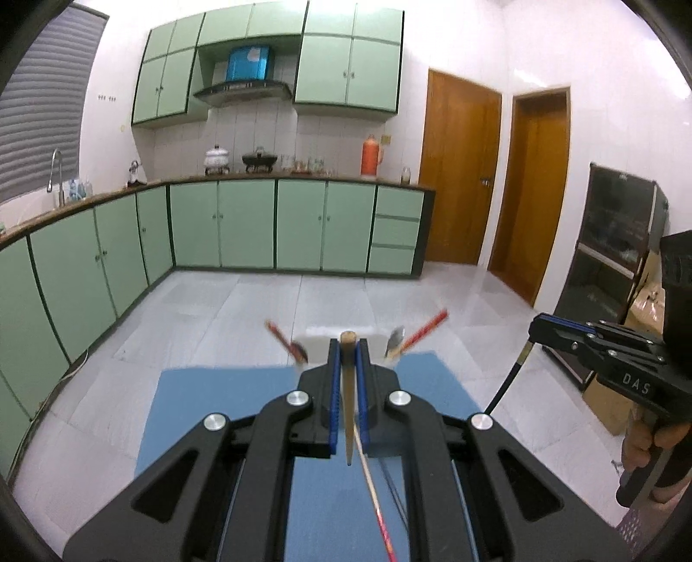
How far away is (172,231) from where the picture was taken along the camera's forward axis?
72.78 inches

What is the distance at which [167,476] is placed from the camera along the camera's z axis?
4.3cm

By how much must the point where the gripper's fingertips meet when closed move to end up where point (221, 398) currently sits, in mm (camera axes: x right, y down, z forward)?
(-213, 161, 253)

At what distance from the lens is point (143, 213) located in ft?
4.657

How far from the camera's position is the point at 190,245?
1925 mm

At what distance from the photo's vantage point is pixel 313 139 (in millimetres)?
2149

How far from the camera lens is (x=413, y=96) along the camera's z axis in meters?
2.023

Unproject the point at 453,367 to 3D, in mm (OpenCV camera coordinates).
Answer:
(551, 438, 1255)

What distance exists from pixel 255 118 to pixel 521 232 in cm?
286.4

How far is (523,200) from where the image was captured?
222.5 cm

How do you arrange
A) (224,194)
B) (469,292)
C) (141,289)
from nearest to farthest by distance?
(141,289), (224,194), (469,292)

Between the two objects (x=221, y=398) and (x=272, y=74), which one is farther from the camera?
(x=272, y=74)

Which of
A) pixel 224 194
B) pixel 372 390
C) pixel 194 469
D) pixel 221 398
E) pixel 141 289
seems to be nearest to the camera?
pixel 194 469

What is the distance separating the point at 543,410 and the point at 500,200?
223.4cm

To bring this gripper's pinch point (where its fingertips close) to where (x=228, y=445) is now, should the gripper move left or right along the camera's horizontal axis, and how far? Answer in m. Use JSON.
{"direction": "left", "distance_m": 0.034}

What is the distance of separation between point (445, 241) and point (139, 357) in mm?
2841

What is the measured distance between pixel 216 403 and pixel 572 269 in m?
1.744

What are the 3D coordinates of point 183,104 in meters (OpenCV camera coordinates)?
(-1.335, -1.461, 1.486)

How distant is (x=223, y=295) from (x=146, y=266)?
66.0cm

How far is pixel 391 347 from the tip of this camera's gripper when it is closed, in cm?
26.8

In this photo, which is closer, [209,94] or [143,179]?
[209,94]

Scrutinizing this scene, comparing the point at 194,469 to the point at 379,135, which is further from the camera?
the point at 379,135

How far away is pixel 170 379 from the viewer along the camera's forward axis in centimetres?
39.2

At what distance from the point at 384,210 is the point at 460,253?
1312mm

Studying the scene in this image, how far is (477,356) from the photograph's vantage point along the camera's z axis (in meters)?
1.341

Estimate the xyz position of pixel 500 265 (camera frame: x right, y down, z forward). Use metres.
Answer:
(1.759, -0.203, 2.687)

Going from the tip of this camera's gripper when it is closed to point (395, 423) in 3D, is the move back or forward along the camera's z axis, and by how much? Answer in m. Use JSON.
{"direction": "back", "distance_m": 0.057}
